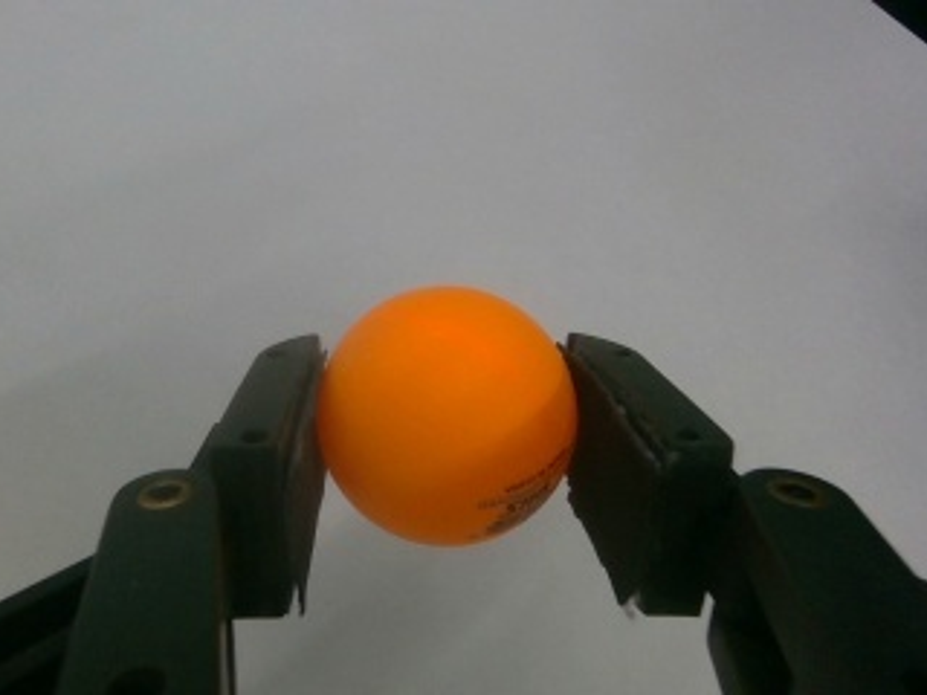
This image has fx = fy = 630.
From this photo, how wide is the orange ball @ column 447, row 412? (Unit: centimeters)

roughly 3.5 centimeters

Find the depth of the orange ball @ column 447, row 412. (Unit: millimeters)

roughly 75 millimeters

